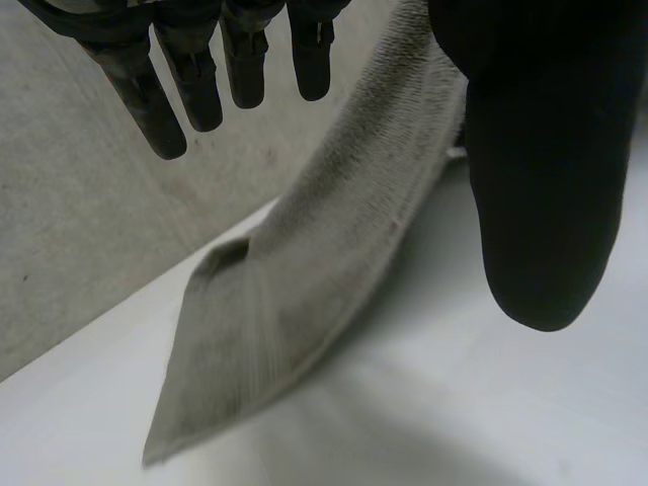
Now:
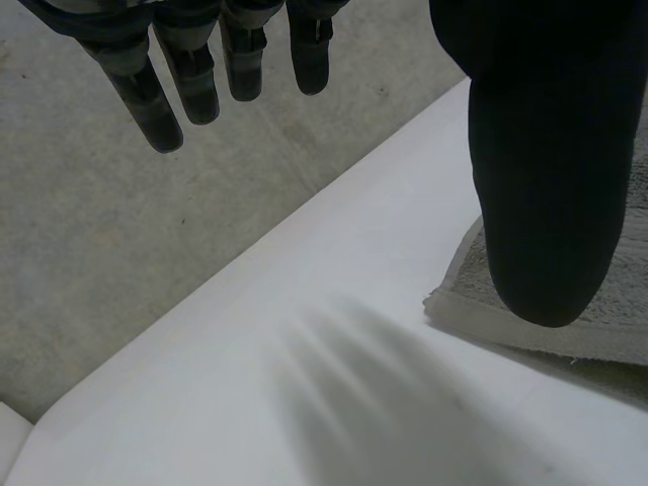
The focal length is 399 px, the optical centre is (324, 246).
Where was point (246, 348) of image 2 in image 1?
[68, 440]
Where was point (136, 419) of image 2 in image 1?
out of view
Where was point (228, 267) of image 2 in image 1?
[79, 333]
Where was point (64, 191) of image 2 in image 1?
out of view
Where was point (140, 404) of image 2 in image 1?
out of view
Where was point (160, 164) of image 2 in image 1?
[3, 209]
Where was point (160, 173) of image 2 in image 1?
[0, 220]
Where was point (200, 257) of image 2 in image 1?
[45, 320]
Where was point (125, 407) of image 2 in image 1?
out of view
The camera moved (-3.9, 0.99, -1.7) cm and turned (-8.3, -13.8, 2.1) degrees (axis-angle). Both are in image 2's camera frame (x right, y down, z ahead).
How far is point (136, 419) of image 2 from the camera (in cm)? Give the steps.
Match in image 1: out of view, so can't triangulate
Depth by eye ≈ 39.4 cm
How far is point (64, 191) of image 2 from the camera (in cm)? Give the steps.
Match in image 1: out of view, so can't triangulate
Depth by eye ≈ 55.5 cm
